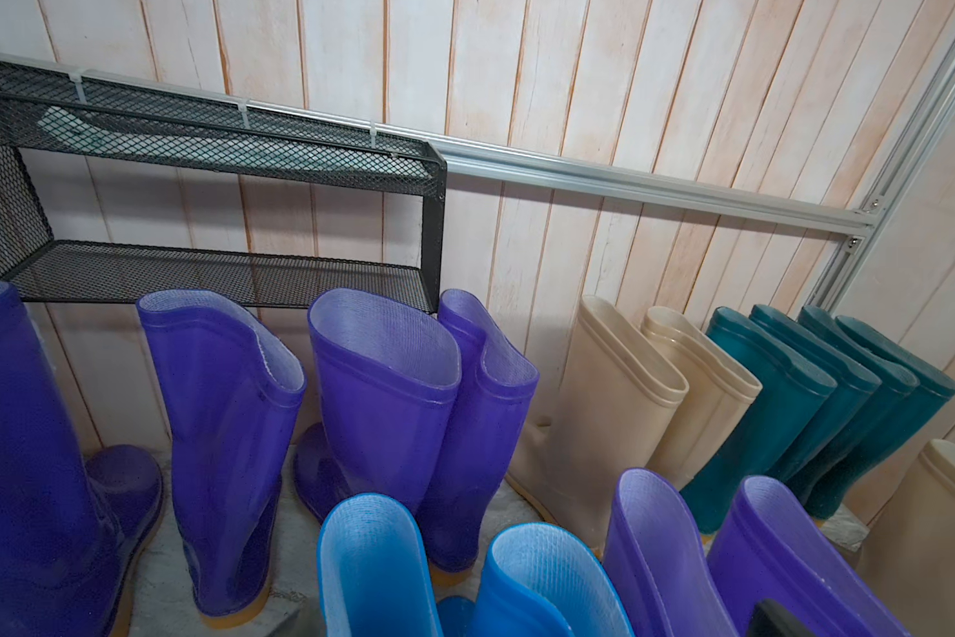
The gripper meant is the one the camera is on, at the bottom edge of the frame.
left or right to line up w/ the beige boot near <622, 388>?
Relative to the gripper, the beige boot near <622, 388> is on the right.
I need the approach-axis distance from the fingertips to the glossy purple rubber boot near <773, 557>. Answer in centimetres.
To be level with the glossy purple rubber boot near <773, 557>, the gripper must still advance 11.5 cm.
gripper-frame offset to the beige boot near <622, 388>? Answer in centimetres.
Measured from the fingertips in the tool frame, the beige boot near <622, 388> lies 8.0 cm right, 10.5 cm down and 29.2 cm forward.
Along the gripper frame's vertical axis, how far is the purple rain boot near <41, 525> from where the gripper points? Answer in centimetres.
For the arm to point straight at the purple rain boot near <41, 525>, its up/down shift in the end effector's frame is 12.9 cm down.
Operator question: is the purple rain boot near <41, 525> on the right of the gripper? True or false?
False.
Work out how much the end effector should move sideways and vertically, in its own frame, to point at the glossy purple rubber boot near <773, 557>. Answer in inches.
Aligning the claw with the glossy purple rubber boot near <773, 557> in the gripper's frame takes 5.4 in right and 4.4 in down.
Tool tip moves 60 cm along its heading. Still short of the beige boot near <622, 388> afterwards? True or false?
False.
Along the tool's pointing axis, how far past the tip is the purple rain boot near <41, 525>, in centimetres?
Depth-wise, along the approach, the purple rain boot near <41, 525> lies in front of the fingers by 15.7 cm.
